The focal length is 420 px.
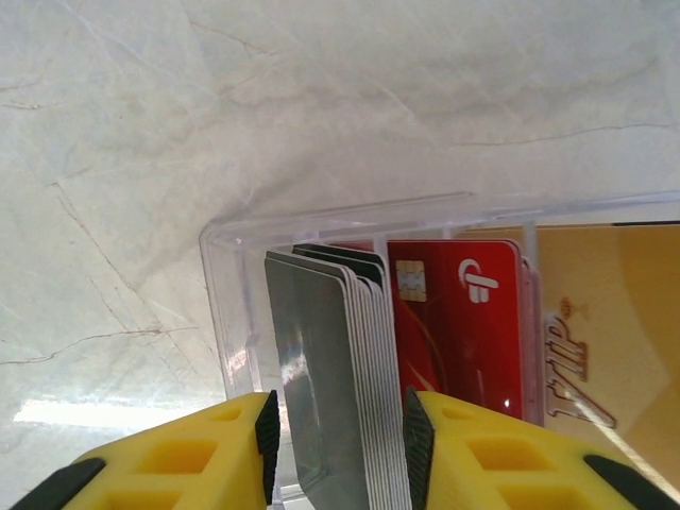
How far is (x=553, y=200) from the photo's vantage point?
15.3cm

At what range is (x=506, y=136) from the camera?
147mm

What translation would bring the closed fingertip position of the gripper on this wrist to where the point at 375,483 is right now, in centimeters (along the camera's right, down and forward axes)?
(0.8, 1.7, 0.3)

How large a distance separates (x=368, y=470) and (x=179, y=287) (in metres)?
0.09

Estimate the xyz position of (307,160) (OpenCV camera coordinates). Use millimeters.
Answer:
(-9, -32, 141)

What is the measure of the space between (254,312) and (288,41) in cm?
9.1

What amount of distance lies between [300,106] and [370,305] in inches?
3.11

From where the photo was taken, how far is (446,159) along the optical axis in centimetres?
14.6

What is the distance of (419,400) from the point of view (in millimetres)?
82

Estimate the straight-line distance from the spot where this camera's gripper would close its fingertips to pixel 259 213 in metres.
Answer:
0.07

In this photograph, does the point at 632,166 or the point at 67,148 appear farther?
the point at 632,166

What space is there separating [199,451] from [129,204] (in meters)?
0.10

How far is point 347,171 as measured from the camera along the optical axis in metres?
0.14

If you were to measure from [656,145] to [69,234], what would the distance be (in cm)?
21.1

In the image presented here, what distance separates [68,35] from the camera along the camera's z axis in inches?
5.02

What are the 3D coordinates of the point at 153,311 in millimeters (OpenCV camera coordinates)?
(-62, 19, 143)

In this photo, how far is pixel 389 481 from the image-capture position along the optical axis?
0.10 meters

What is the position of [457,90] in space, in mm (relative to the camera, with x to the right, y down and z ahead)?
(42, -57, 143)

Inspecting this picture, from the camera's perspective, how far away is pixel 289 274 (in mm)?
117

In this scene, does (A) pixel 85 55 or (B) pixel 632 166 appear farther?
(B) pixel 632 166

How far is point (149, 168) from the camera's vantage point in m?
0.14

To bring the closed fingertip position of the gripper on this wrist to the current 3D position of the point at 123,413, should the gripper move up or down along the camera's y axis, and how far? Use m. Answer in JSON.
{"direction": "down", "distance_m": 0.021}

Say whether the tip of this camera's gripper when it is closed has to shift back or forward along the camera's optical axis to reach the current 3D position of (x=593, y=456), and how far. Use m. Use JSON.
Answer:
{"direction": "back", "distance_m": 0.031}
